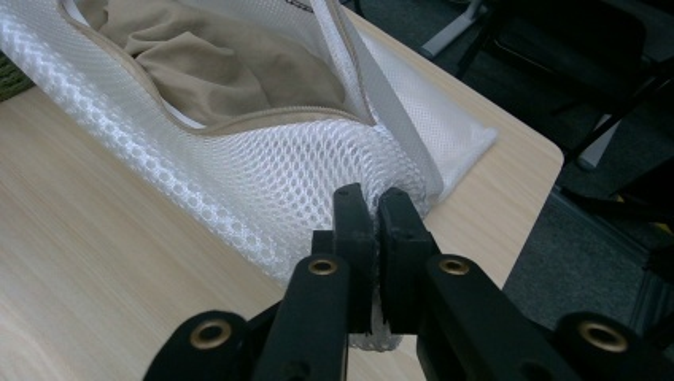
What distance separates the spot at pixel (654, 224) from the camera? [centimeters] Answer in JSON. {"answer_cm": 119.9}
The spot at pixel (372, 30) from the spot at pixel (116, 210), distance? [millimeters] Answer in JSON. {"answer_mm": 399}
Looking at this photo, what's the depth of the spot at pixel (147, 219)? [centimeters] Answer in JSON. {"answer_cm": 32.0}
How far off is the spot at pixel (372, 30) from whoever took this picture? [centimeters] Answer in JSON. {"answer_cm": 49.7}
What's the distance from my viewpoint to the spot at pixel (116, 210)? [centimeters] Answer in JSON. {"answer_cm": 31.9}
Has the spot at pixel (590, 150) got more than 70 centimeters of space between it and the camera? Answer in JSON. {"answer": true}
